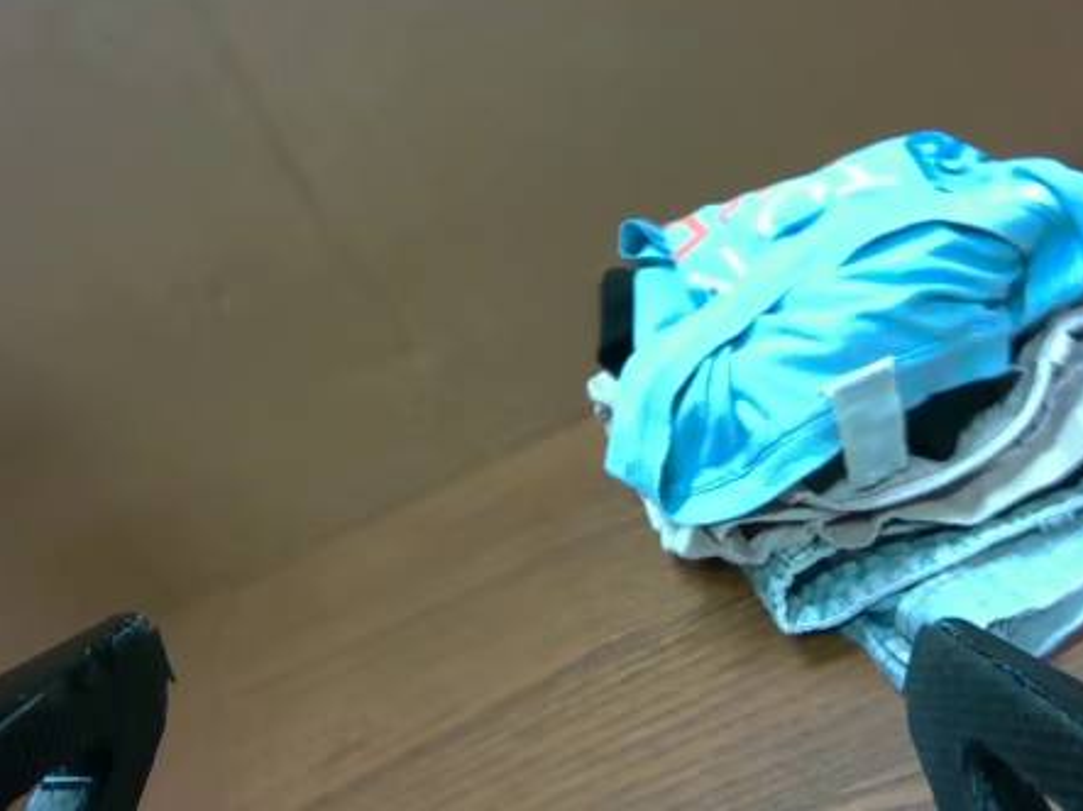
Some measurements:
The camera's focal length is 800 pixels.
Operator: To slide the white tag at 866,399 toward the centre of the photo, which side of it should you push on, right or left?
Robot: right
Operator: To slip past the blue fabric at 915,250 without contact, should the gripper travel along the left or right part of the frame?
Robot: left
